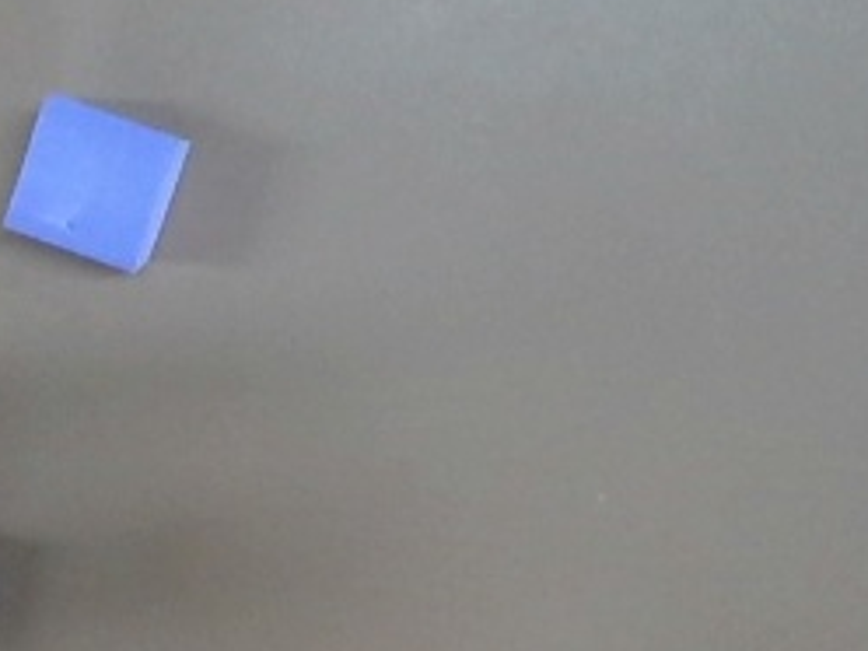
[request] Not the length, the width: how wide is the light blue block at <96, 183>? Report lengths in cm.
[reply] 6.2 cm
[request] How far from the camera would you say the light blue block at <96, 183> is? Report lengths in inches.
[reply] 22.5 in
